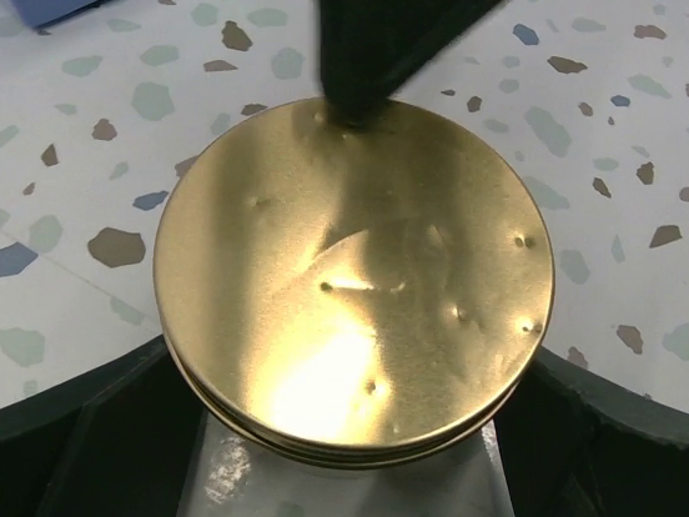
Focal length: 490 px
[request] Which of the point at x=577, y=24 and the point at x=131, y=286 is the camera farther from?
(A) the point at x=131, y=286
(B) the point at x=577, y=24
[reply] B
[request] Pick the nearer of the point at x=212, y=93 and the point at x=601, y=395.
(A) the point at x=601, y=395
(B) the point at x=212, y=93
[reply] A
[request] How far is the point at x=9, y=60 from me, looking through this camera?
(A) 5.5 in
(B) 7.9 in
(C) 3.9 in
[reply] B
